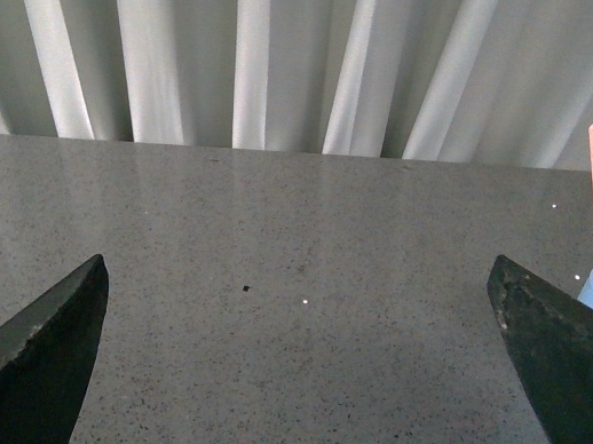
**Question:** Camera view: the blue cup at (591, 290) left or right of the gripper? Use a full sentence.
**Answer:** Measured against the claw, the blue cup at (591, 290) lies right.

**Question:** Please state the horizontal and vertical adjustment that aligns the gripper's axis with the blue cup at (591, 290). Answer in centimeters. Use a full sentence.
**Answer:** To line the gripper up with the blue cup at (591, 290) in its own frame, it should move 24.2 cm right and 17.0 cm down.

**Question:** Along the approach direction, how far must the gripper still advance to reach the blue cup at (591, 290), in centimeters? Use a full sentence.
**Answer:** To be level with the blue cup at (591, 290), the gripper must still advance 16.9 cm.

